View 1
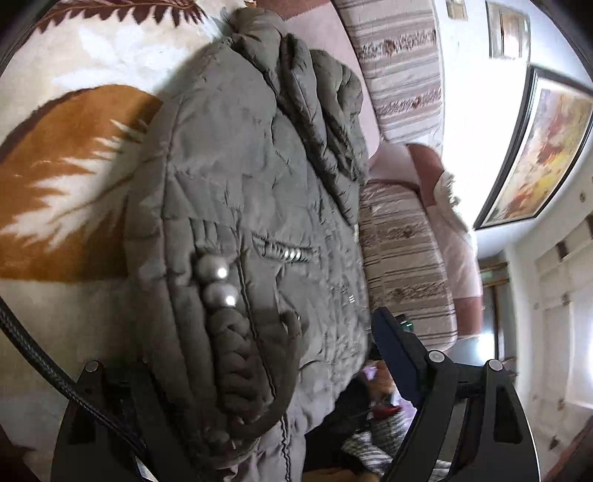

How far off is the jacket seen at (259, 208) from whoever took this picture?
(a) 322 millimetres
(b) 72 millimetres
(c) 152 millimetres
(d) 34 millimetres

c

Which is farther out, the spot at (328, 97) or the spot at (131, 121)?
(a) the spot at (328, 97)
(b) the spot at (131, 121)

a

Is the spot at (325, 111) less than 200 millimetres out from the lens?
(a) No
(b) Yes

a

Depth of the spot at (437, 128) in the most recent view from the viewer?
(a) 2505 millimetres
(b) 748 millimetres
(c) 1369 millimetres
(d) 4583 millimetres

b

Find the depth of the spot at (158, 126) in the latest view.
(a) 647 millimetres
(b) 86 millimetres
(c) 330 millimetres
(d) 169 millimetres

b

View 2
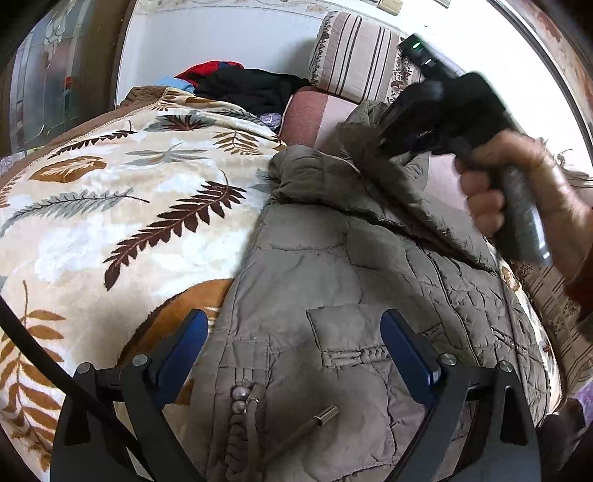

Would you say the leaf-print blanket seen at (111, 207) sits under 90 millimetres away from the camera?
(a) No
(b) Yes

a

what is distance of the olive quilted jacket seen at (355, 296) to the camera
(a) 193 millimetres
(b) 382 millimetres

a

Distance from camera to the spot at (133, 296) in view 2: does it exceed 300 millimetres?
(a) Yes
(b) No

b

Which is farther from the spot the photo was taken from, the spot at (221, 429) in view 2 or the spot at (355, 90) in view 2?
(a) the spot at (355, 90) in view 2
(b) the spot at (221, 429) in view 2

a

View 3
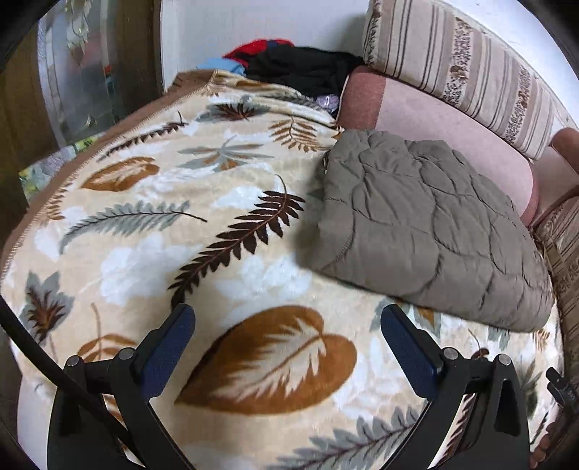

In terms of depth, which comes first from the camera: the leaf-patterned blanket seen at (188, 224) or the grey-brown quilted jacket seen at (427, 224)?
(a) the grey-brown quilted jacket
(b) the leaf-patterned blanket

a

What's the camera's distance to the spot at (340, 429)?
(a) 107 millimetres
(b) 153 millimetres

b

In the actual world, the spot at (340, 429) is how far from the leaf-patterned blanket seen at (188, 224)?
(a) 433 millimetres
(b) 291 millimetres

b

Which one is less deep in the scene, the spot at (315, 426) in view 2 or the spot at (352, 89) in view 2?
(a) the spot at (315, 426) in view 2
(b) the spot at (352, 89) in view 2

a

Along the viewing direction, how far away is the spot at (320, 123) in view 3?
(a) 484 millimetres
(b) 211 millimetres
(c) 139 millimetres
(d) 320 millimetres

a

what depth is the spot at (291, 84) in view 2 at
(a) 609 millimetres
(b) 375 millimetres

a

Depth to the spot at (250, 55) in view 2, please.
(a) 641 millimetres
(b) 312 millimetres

a

